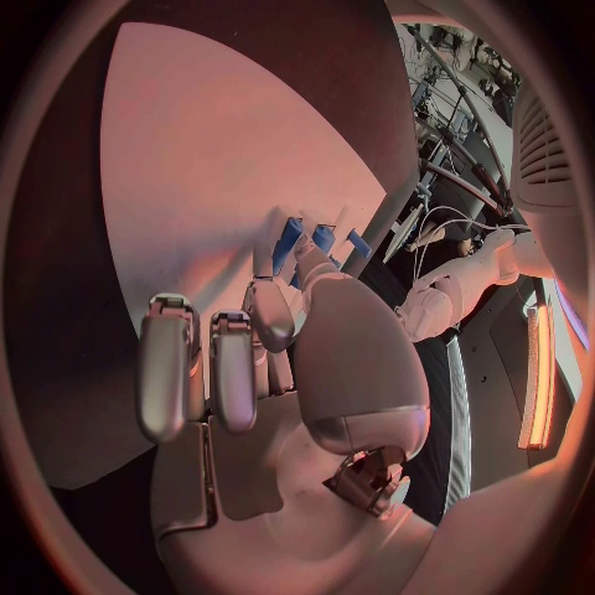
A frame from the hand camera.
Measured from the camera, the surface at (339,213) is 19.6 cm away.
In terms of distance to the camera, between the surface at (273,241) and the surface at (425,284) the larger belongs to the surface at (425,284).
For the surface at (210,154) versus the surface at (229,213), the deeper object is the surface at (229,213).
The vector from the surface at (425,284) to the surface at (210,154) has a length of 43.0 cm.
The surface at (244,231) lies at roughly 11.6 cm from the camera.
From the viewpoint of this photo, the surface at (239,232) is 11.3 cm away.
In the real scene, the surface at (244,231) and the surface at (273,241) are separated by 3.5 cm, point to point.
